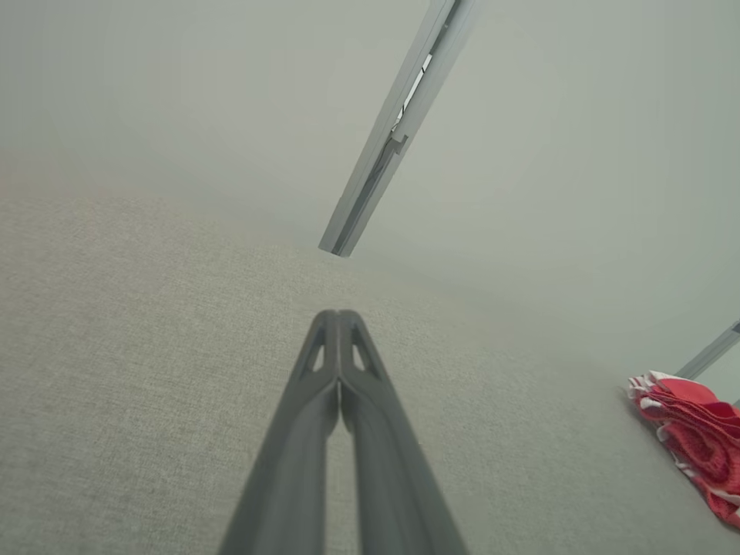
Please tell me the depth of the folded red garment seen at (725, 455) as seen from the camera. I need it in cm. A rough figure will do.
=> Approx. 39 centimeters.
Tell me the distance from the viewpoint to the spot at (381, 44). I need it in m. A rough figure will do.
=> Approx. 0.60 meters.
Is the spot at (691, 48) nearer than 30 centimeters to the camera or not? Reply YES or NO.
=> NO.
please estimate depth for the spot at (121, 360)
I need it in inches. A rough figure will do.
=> Approx. 8 inches.
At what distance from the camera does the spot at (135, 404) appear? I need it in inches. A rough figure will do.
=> Approx. 7 inches.
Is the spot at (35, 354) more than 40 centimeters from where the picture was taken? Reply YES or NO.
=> NO.
